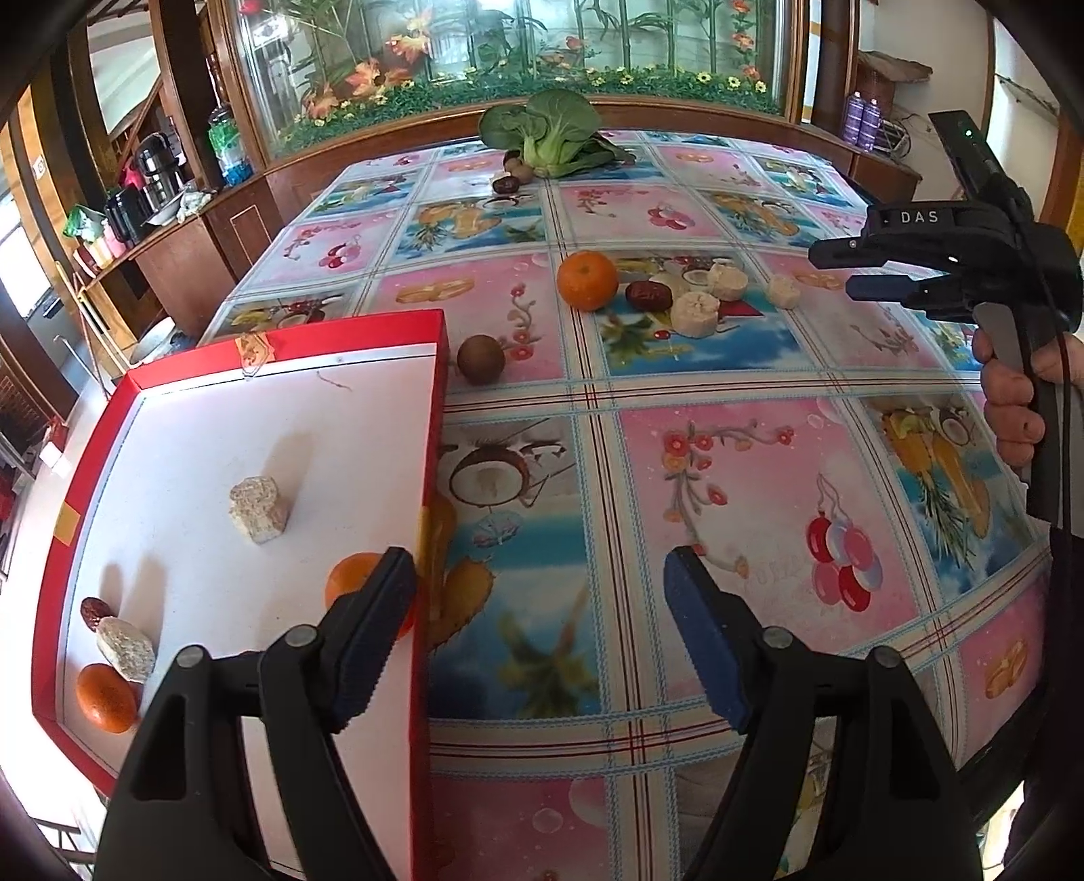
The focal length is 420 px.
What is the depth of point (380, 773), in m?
0.10
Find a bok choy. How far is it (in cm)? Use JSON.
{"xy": [556, 136], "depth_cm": 32.6}
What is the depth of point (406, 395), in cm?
18.9
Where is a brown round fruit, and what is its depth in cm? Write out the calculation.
Pixel: (480, 360)
Endpoints: (481, 334), (481, 385)
Apparent span = 385 - 334 = 51 px
True span ≈ 2.4 cm
Distance from the camera = focal length * true span / apparent span = 420 * 2.4 / 51 = 19.8 cm
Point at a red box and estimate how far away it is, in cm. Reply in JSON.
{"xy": [433, 421], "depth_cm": 15.5}
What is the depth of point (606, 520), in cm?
15.0
